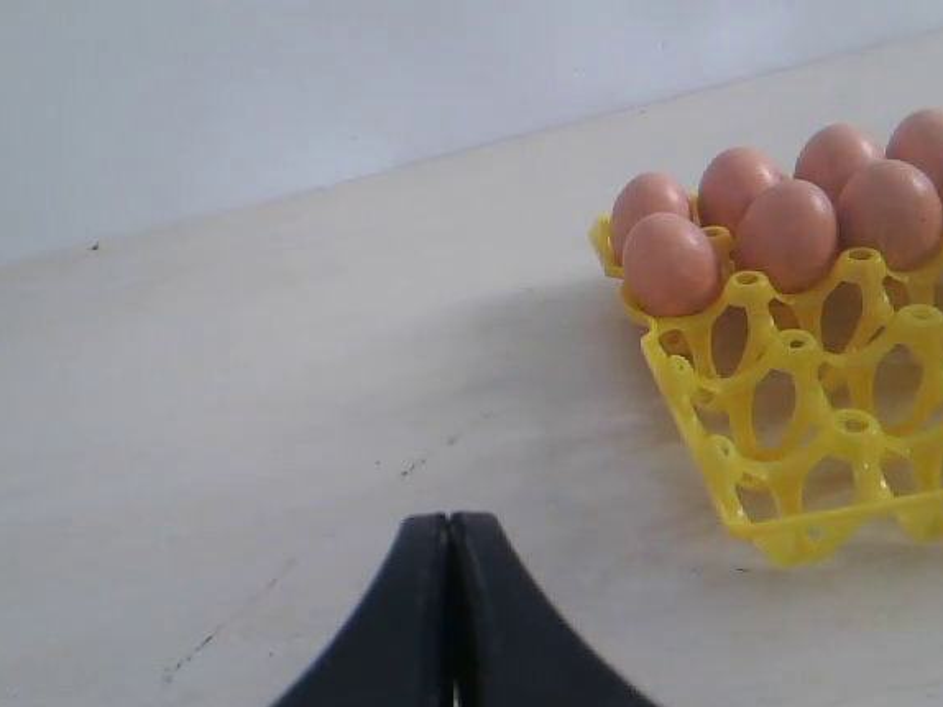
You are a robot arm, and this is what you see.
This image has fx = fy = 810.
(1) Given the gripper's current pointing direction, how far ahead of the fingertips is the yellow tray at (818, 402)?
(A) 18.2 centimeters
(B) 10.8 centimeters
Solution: (A)
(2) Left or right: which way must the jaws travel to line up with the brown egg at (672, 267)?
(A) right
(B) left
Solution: (A)
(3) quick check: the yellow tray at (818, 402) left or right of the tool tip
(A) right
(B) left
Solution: (A)
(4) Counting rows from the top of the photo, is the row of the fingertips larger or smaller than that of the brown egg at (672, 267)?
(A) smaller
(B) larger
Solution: (B)
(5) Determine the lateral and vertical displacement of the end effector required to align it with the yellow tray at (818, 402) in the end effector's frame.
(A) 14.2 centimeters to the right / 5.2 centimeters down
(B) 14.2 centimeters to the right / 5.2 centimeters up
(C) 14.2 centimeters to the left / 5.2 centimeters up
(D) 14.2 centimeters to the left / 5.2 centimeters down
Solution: (A)
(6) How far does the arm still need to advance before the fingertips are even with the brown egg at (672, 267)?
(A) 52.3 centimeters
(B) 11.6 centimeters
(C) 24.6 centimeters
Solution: (C)
